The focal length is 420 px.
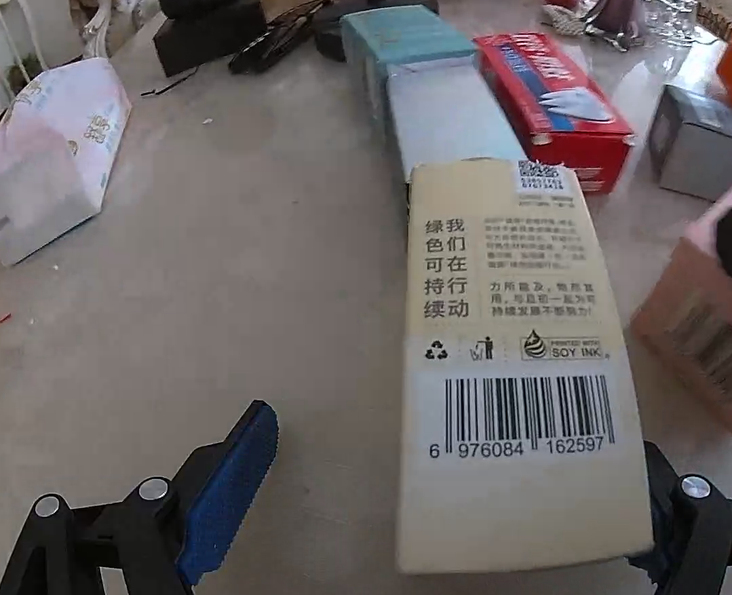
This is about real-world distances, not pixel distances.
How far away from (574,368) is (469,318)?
0.022 metres

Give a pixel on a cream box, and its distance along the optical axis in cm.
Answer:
[512, 346], 7.2 cm

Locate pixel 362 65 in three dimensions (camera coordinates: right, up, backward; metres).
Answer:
(-0.005, 0.114, -0.183)

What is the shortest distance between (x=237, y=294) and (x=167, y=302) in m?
0.033

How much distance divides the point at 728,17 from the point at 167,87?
3.611 feet

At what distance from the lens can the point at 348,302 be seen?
14.7 centimetres

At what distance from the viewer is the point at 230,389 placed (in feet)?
0.439

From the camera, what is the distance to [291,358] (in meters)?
0.138

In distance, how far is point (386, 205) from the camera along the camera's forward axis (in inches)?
6.77

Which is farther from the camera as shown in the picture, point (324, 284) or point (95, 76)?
point (95, 76)

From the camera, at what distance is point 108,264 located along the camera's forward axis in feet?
0.586

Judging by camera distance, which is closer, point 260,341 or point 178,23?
point 260,341

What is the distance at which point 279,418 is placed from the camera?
12.6 cm

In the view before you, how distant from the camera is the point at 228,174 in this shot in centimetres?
20.1

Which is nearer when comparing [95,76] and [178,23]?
[95,76]

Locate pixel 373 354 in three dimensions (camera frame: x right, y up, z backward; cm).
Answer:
(0.2, -1.8, -13.4)

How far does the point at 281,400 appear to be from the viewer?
0.129 meters

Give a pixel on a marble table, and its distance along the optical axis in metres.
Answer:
[166, 292], 0.163 metres

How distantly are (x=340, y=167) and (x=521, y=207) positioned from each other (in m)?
0.118
